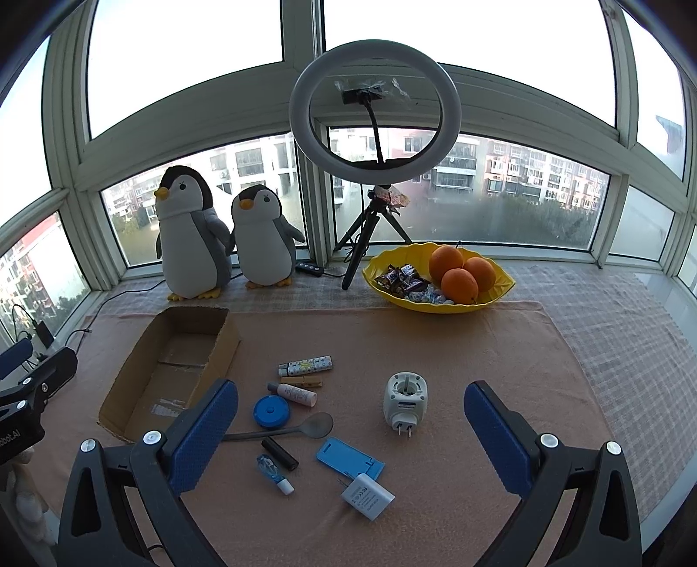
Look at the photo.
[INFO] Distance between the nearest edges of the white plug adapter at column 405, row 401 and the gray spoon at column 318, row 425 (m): 0.064
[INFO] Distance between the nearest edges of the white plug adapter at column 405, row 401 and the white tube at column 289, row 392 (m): 0.088
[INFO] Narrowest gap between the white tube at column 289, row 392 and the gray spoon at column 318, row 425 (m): 0.013
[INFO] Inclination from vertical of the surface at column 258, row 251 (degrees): 7
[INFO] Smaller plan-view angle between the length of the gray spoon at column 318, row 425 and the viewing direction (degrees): 87
